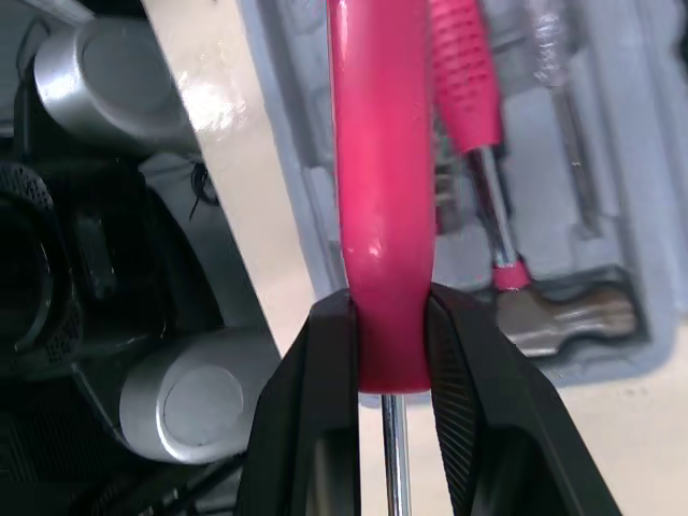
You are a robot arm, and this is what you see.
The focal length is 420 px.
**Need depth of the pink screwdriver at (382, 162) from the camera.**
8.2cm from the camera.

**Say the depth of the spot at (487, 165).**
Roughly 15.3cm.

